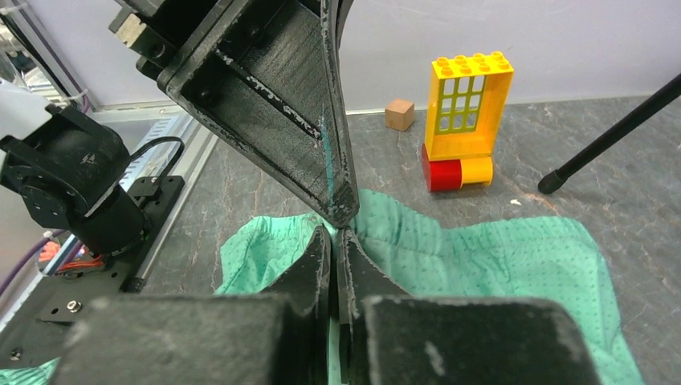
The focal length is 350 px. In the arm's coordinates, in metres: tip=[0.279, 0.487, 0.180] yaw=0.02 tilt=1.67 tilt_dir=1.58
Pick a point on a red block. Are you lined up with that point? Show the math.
Red block: pixel (441, 172)
Where the gripper would land, going straight down: (357, 368)
Gap right in the image ~ 0.098 m
Gap up in the image ~ 0.180 m
Image right, in the arm's axes = (cos(yaw), sin(yaw)) = (cos(0.02), sin(0.02)) = (1.000, 0.020)
Image up, in the arm's axes = (-sin(yaw), cos(yaw)) = (-0.020, 1.000)
Move = gap right * image right + gap up * image up = 0.098 * (1.000, 0.020) + 0.180 * (-0.020, 1.000) = (0.094, 0.182) m
Target = tip + move = (0.279, 0.487) + (0.094, 0.182) = (0.373, 0.669) m
Distance to move = sqrt(0.094**2 + 0.182**2) = 0.205 m
Lined up (within 0.02 m)? 0.205 >= 0.02, so no
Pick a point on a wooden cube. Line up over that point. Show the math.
Wooden cube: pixel (401, 107)
Where the gripper would land, going straight down: (357, 368)
Gap right in the image ~ 0.073 m
Gap up in the image ~ 0.317 m
Image right, in the arm's axes = (cos(yaw), sin(yaw)) = (cos(0.02), sin(0.02)) = (1.000, 0.020)
Image up, in the arm's axes = (-sin(yaw), cos(yaw)) = (-0.020, 1.000)
Move = gap right * image right + gap up * image up = 0.073 * (1.000, 0.020) + 0.317 * (-0.020, 1.000) = (0.067, 0.318) m
Target = tip + move = (0.279, 0.487) + (0.067, 0.318) = (0.346, 0.805) m
Distance to move = sqrt(0.067**2 + 0.318**2) = 0.325 m
Lined up already (within 0.02 m)? 0.325 >= 0.02, so no
